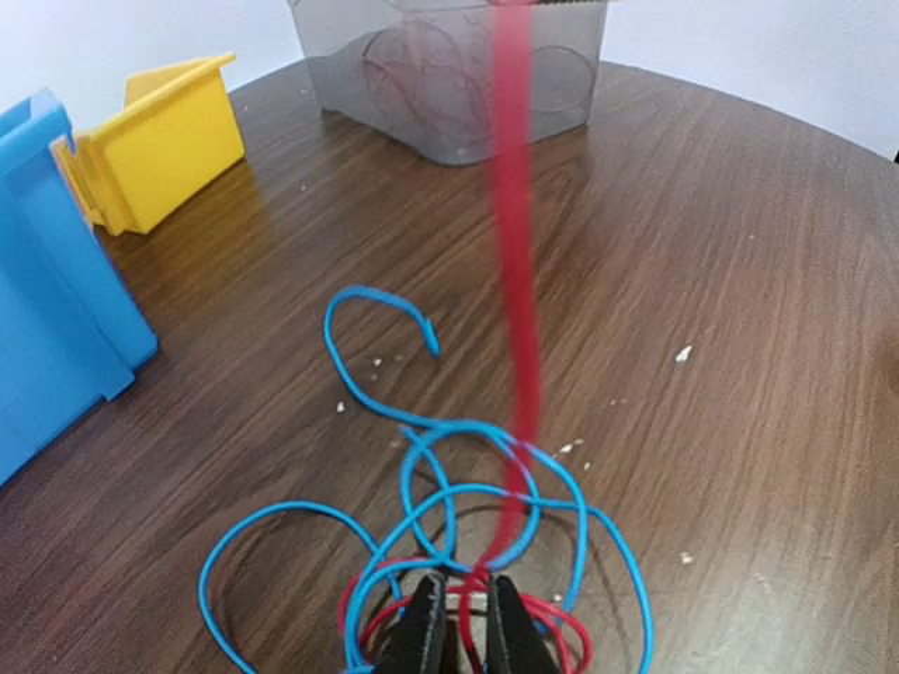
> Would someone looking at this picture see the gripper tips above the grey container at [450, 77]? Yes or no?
no
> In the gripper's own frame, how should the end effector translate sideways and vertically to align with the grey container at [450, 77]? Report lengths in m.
left by 0.009m; up by 0.125m
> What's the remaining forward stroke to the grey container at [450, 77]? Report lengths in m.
roughly 0.187m
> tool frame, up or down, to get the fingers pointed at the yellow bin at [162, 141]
up
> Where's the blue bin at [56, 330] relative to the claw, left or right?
left
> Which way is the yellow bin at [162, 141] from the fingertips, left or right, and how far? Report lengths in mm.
left by 185mm
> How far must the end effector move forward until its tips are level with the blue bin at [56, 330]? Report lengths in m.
roughly 0.055m
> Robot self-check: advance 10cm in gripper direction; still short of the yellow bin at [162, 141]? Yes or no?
yes
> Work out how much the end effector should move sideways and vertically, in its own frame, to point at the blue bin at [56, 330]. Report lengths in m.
left by 0.149m; up by 0.041m
